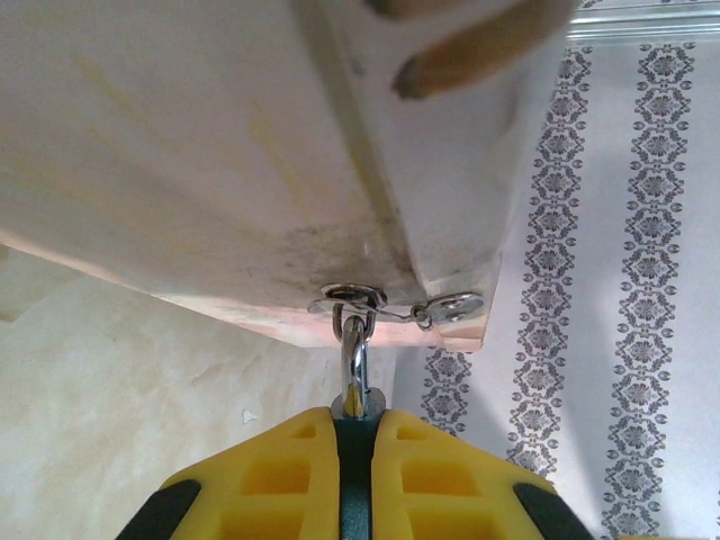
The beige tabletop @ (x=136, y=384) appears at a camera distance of 14.6cm.
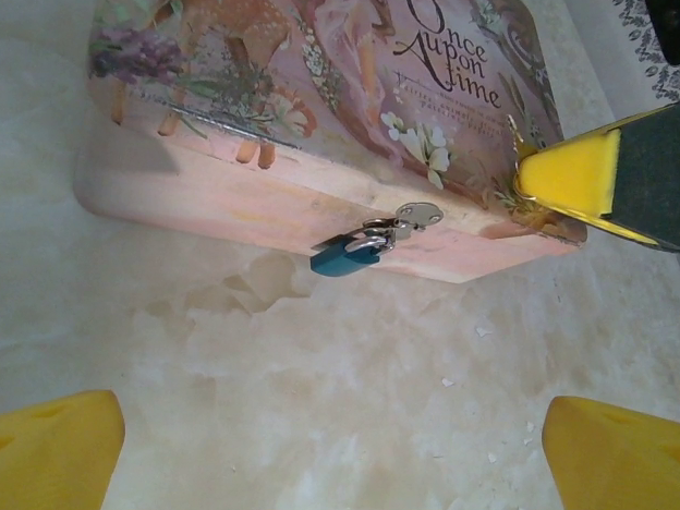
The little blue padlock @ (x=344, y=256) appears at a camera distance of 19.6cm.
